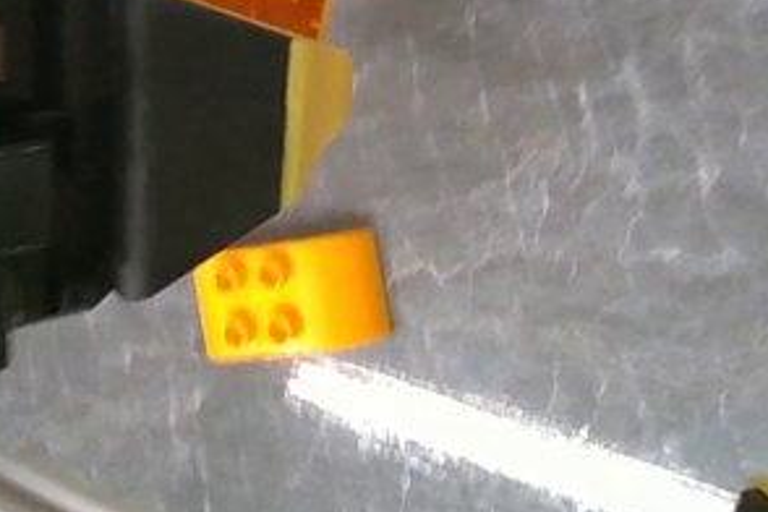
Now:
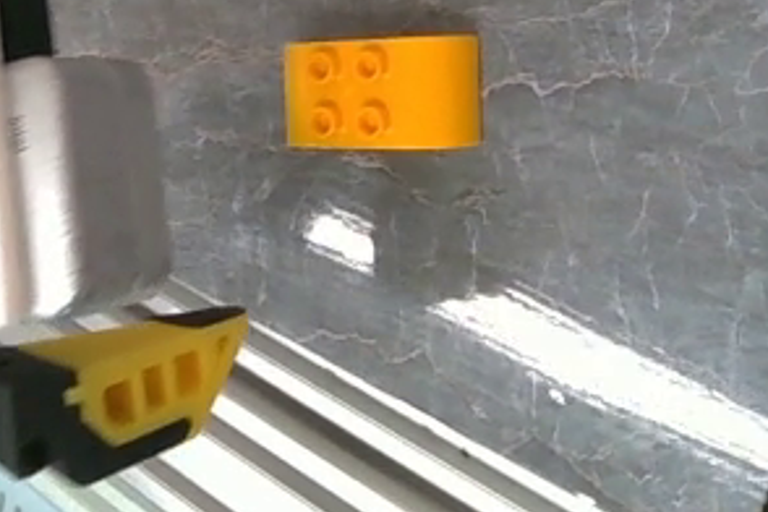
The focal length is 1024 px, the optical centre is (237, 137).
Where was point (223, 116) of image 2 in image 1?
[147, 329]
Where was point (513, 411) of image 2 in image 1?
out of view
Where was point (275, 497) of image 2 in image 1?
out of view
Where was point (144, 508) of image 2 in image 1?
out of view
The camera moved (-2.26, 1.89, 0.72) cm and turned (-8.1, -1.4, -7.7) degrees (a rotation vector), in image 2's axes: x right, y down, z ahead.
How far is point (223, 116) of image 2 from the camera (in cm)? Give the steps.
Same point in image 1: (147, 329)
Lens distortion: small
Corrected for the turn = (147, 329) rotated by (8.1, 1.4, 7.7) degrees = (158, 170)
Parallax in x = 158 - 223 = -65 px
Pixels from centre = 158 - 237 = -79 px
Depth = (focal length * move right - pixels from centre * move ahead) / parallax = (1024 * (-2.26) - (-79) * 0.72) / (-65) = (-2314.24 - (-56.88)) / (-65) = -2257.36 / (-65) = 34.7 cm
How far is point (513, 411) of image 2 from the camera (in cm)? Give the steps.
Same point in image 1: out of view, so can't triangulate
Estimated depth ~ 29.5 cm
